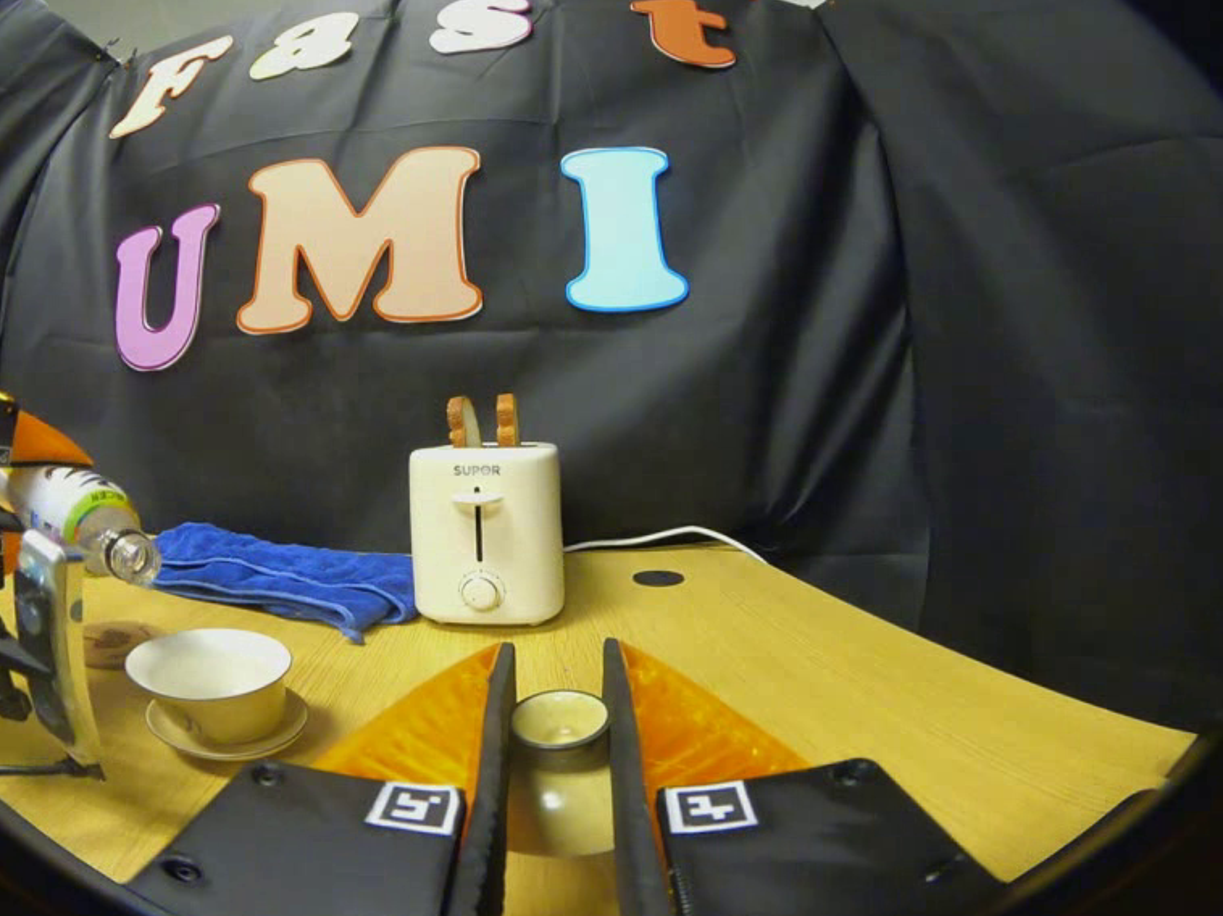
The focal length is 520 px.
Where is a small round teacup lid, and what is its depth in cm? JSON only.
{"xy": [560, 734], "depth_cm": 10.2}
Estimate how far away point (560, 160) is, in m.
0.730
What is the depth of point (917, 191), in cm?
58.6
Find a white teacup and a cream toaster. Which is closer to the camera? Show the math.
White teacup: pixel (210, 678), depth ≈ 19.4 cm
Cream toaster: pixel (484, 532), depth ≈ 41.3 cm
Comparison: 19.4 < 41.3
Closer to the camera: white teacup
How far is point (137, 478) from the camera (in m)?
0.660
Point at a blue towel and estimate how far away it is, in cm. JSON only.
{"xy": [275, 581], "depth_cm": 41.9}
